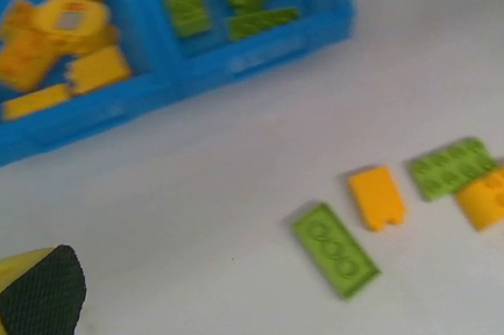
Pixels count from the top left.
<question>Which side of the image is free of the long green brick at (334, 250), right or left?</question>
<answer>Left.</answer>
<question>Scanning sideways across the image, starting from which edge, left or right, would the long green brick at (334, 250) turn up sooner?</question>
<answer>Right.</answer>
